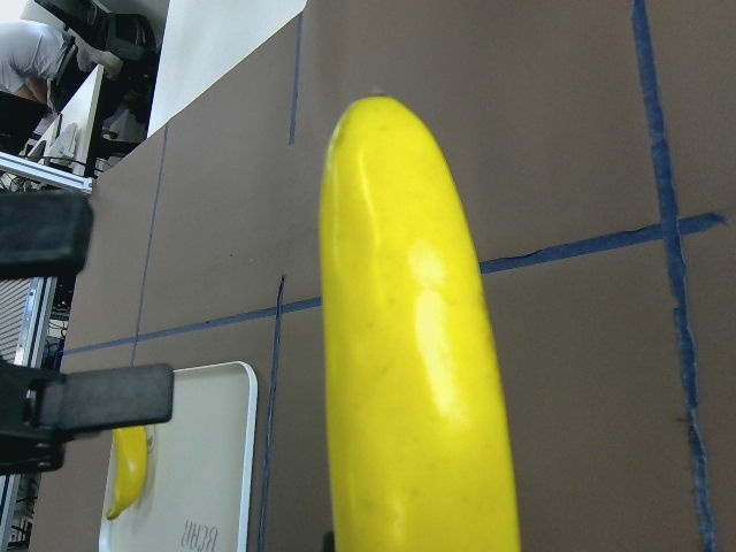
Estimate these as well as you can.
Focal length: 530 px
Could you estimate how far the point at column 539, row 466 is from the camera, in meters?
Approximately 0.346 m.
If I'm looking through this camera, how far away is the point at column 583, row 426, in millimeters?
Estimated at 331 mm.
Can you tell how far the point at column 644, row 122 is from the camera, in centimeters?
It's about 34.3 cm away.
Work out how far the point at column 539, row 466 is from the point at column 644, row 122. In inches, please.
approx 9.2 in
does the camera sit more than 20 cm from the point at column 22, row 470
yes
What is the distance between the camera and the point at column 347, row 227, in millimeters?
Somewhere near 138 mm.
